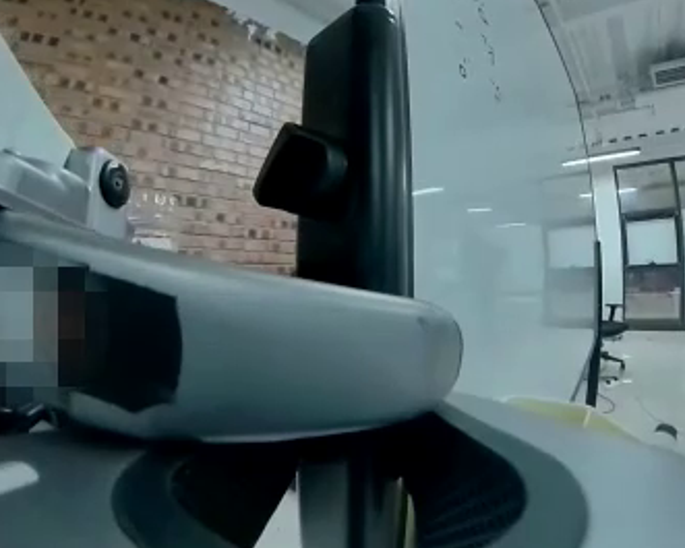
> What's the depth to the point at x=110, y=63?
about 33.7 inches
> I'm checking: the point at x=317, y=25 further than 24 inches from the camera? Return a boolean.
true
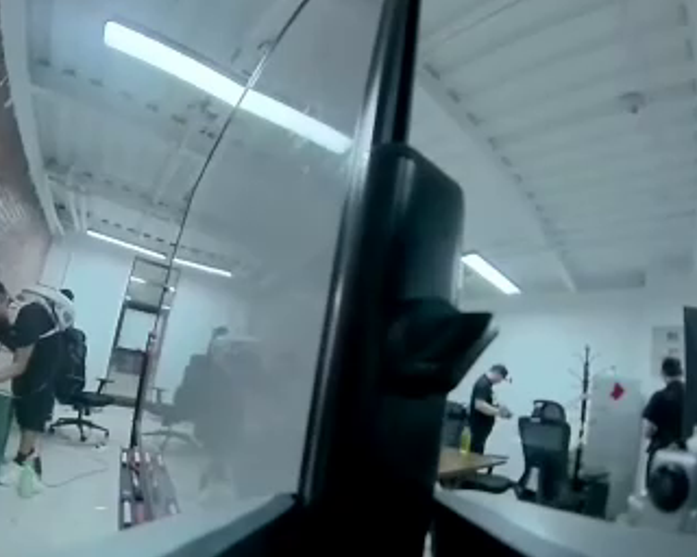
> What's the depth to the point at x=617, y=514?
about 71.9 inches
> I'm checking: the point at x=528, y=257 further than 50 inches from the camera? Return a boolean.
true
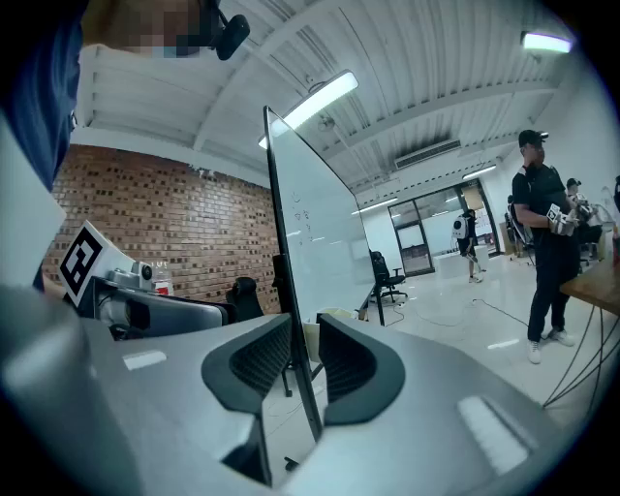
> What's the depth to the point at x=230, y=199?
about 57.0 inches
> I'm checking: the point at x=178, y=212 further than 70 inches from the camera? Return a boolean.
false
